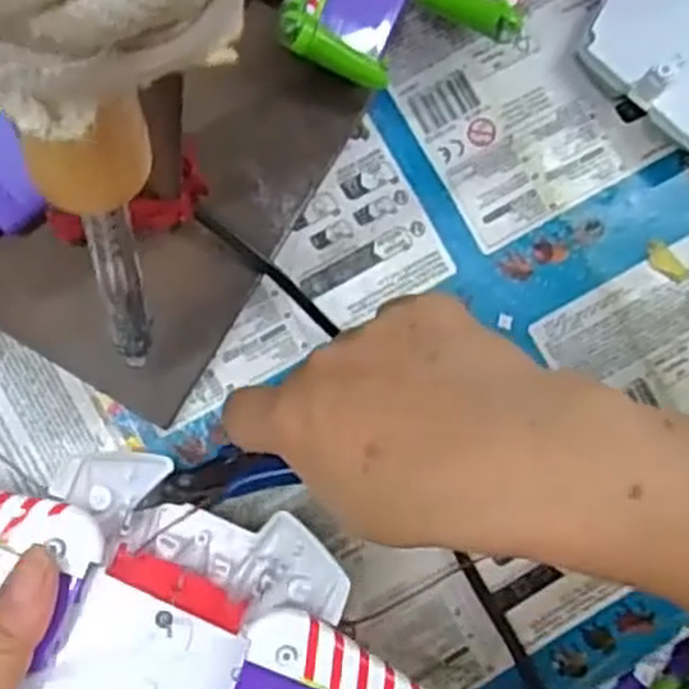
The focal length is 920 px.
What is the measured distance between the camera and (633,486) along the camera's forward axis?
0.795 feet

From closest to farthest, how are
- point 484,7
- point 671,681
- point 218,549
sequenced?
point 218,549 → point 484,7 → point 671,681

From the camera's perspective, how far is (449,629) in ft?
1.155

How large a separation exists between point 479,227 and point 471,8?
81mm

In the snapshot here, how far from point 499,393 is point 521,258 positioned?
129 mm

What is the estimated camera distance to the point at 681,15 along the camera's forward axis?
0.375 metres

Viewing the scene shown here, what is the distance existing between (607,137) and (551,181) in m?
0.030

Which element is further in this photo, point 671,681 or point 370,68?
point 671,681

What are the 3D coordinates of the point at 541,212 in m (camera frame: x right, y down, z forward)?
(0.077, -0.052, 0.373)

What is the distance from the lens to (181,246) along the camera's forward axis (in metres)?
0.338

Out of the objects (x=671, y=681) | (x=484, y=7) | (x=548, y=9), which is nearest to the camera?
(x=484, y=7)

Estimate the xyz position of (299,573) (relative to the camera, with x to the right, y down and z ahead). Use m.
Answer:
(-0.016, 0.079, 0.314)

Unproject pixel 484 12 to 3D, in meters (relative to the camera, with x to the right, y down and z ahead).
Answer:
(0.050, -0.121, 0.347)

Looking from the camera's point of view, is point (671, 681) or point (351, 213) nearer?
point (351, 213)

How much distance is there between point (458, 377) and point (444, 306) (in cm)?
3.5

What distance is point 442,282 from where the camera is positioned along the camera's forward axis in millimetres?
368

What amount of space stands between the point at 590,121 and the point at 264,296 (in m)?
0.148

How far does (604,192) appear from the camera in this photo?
378 millimetres

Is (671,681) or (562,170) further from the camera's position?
(671,681)

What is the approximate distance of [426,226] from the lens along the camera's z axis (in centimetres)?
36.9

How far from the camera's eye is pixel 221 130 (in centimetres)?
34.6

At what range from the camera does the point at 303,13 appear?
12.99 inches

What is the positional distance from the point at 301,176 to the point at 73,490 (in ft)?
0.471
